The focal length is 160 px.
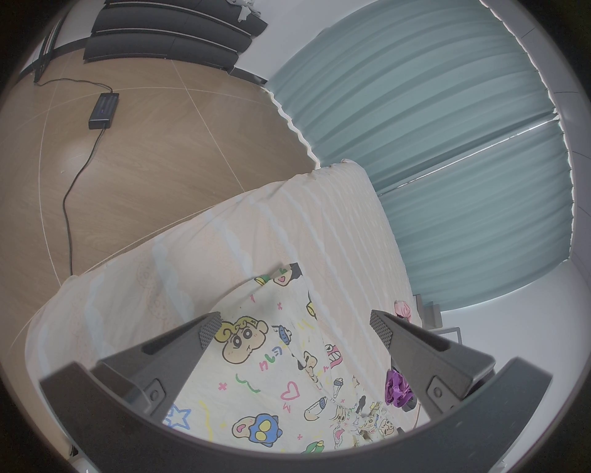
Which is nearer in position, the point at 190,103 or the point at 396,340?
the point at 396,340

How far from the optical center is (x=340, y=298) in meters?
0.292

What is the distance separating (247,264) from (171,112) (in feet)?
3.015

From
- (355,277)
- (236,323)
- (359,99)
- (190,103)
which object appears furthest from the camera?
(359,99)

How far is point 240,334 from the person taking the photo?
0.394 ft

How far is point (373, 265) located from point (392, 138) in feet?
4.077

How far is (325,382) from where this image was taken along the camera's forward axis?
0.175 meters

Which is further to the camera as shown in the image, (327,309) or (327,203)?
(327,203)

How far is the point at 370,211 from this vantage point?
2.384 ft

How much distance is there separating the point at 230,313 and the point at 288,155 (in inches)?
50.94

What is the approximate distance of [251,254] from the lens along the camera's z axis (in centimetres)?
18.4

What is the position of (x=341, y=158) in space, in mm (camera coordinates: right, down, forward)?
(440, -740, 1406)

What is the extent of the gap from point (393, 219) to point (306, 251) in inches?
57.03

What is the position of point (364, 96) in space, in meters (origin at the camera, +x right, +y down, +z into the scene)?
(0.602, -1.208, 1.033)

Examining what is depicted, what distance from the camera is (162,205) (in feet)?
1.484

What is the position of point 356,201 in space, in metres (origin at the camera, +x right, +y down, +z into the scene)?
(0.237, -0.136, 0.591)

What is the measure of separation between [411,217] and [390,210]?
20.9cm

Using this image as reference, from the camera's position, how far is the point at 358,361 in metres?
0.273

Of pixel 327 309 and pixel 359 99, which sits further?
pixel 359 99

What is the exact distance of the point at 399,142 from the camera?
108.8 cm

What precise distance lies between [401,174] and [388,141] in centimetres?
30.9

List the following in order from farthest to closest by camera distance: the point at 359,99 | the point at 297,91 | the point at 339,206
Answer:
the point at 297,91, the point at 359,99, the point at 339,206

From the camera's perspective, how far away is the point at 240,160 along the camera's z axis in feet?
2.617
